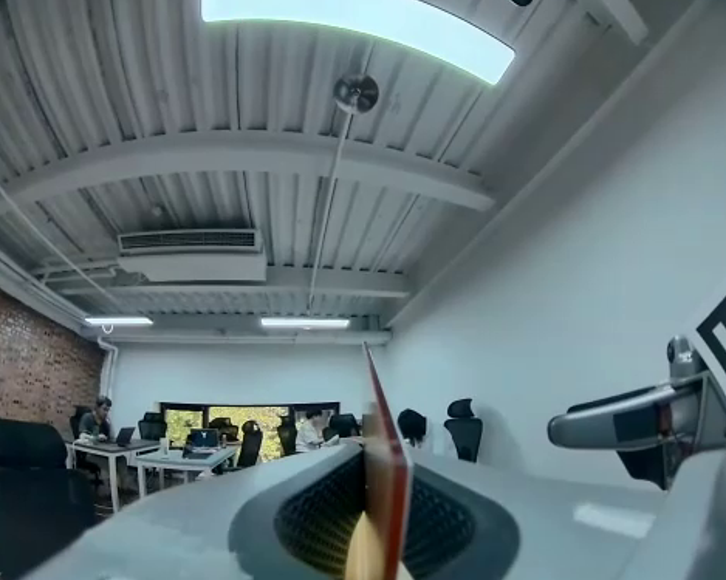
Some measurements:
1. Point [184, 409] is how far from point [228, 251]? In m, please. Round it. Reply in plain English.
The vector from point [228, 251] to point [184, 409] has a length of 3.3 meters.
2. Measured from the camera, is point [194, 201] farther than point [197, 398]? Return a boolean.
False
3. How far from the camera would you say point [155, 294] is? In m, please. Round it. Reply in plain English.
Measured from the camera, point [155, 294] is 2.9 meters away.
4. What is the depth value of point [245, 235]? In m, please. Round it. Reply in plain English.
Looking through the camera, point [245, 235] is about 1.9 meters away.
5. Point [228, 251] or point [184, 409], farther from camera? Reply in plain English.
Comparing how far point [228, 251] and point [184, 409] are from the camera, the farther is point [184, 409].
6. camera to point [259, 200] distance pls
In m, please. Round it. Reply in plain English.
The camera is separated from point [259, 200] by 1.9 meters.
